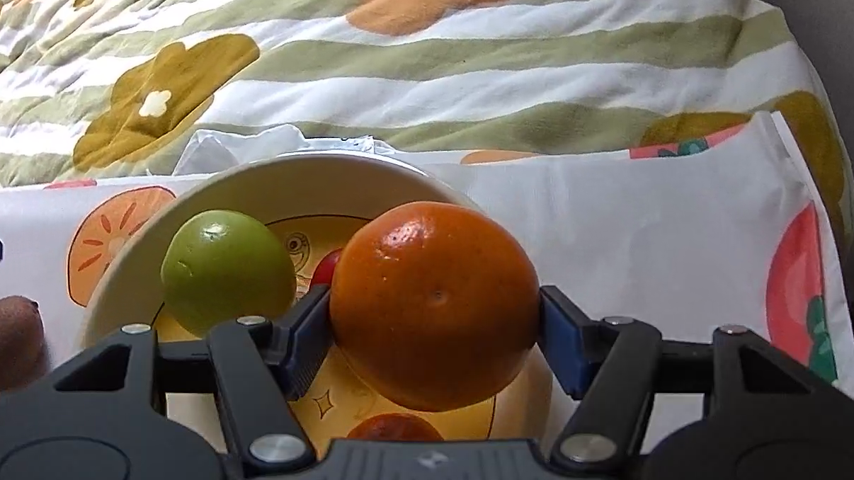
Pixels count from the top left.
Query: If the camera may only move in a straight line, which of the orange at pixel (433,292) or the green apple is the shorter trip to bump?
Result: the orange
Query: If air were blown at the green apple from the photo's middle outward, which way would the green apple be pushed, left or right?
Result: left
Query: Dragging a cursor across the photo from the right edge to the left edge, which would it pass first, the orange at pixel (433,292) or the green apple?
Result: the orange
